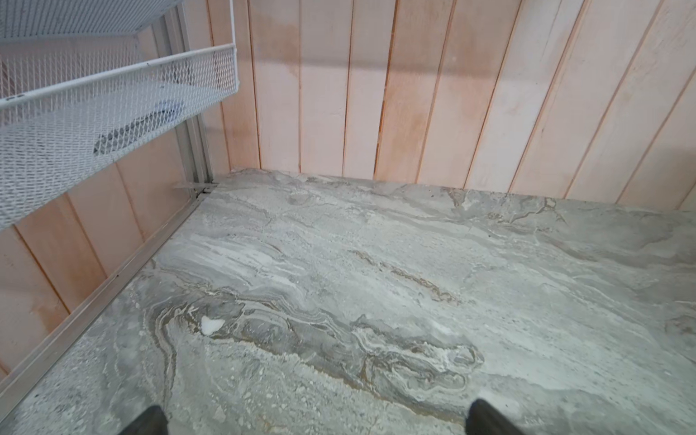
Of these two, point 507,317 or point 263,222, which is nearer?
point 507,317

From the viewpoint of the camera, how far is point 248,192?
0.440 meters

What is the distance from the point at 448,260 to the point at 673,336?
18.8 centimetres

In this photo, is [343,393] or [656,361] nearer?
[343,393]

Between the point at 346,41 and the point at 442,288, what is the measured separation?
12.45 inches

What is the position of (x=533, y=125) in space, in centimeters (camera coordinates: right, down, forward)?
(24.6, -11.3, 45.1)

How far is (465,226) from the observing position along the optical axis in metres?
0.407

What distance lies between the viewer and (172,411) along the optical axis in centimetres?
18.8

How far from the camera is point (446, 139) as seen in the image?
0.467 metres

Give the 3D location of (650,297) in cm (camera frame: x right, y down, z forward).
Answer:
(29.6, 7.5, 32.9)

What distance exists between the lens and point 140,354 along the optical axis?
21.8cm

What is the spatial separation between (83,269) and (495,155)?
0.548m

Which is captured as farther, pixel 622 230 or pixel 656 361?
pixel 622 230

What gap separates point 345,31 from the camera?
0.415 m

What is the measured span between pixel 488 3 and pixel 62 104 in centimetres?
43.4

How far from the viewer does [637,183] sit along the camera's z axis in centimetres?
47.5

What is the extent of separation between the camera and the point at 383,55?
0.425 metres
